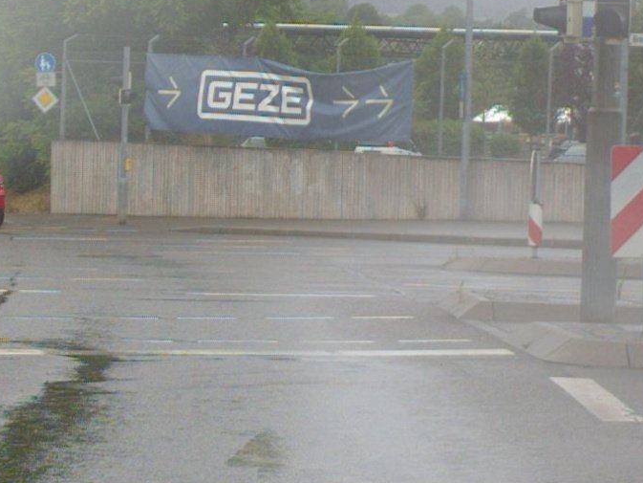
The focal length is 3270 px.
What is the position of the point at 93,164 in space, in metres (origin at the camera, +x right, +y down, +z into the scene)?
(-4.62, -1.56, 66.17)

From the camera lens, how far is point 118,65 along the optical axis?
6679 cm

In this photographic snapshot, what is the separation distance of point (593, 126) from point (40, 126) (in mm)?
49573

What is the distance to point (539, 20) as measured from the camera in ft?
71.9

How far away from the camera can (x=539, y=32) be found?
22014 mm

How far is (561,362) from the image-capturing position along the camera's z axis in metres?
21.7

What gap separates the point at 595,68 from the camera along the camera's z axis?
2550 centimetres

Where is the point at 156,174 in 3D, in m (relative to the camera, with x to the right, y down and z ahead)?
(-3.06, -1.24, 60.67)

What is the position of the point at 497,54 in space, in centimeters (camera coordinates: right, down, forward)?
(138, -146, 2569)

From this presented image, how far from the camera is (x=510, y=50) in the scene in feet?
72.4

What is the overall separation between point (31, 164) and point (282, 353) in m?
50.6

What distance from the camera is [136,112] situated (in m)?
68.0

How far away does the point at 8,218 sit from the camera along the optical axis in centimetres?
5942

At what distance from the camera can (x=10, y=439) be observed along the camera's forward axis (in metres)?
16.1
